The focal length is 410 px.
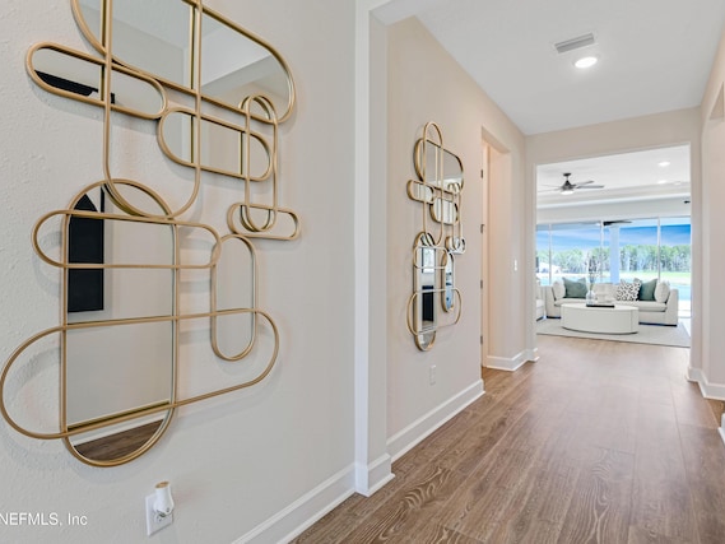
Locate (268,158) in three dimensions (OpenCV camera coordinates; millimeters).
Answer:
(-348, -418, 1519)

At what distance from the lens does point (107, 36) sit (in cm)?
107

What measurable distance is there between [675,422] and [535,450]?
1244mm

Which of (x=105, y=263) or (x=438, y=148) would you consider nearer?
(x=105, y=263)

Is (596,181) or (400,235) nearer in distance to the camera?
(400,235)

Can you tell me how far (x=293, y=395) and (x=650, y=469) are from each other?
198 cm

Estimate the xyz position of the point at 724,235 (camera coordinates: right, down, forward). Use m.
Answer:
(2.91, -0.30, 3.39)

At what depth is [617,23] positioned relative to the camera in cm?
269

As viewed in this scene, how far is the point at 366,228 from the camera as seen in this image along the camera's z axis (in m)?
1.95

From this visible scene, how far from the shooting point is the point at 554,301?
8922mm

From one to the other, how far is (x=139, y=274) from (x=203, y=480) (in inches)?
27.0

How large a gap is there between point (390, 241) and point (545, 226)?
9.54 meters

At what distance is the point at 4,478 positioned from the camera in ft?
2.94

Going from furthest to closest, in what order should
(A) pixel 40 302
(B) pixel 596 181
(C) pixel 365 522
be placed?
(B) pixel 596 181 → (C) pixel 365 522 → (A) pixel 40 302

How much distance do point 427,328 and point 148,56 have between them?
2082mm

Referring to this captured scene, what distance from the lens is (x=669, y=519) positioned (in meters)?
1.79

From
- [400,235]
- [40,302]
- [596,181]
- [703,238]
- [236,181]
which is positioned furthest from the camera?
[596,181]

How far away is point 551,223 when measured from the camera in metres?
10.5

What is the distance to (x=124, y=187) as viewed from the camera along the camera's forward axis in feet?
3.63

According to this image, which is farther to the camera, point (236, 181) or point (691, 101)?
point (691, 101)

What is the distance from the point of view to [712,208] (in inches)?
136

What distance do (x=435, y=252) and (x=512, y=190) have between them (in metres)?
2.06

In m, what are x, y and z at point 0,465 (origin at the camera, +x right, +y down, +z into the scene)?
(-0.79, 0.43, 0.89)
